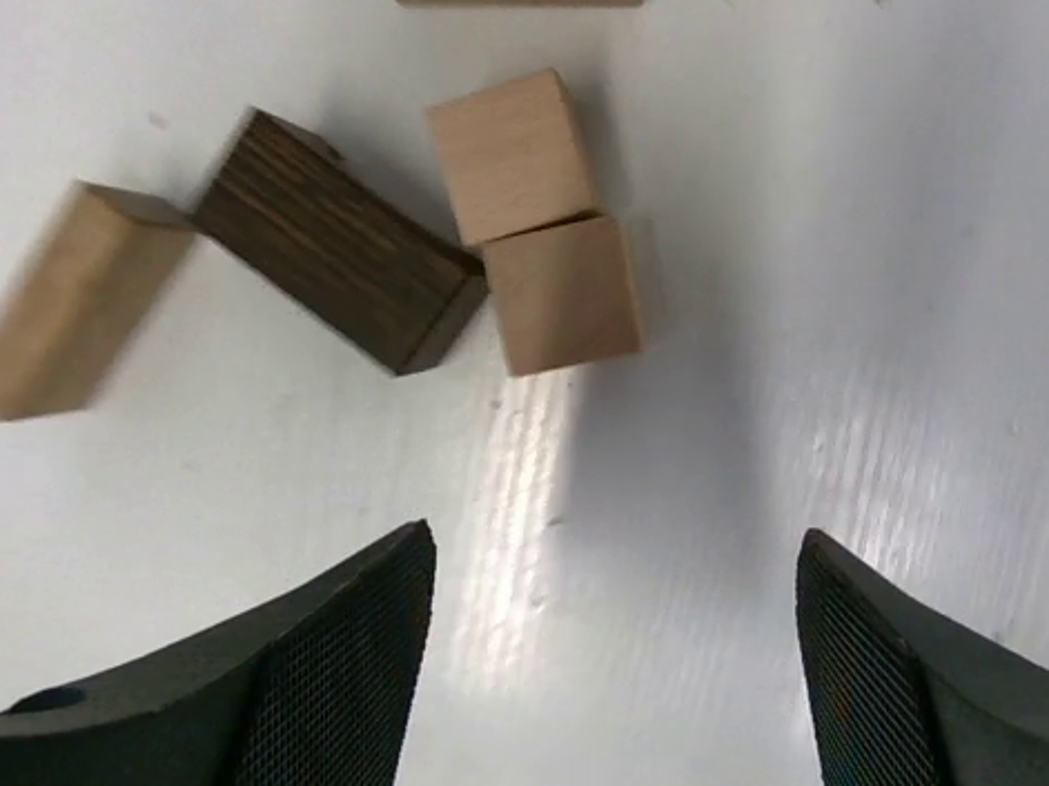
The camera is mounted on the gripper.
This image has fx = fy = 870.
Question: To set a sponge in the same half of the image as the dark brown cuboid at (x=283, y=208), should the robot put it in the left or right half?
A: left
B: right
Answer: A

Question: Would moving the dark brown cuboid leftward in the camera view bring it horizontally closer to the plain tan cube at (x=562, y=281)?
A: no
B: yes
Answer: A

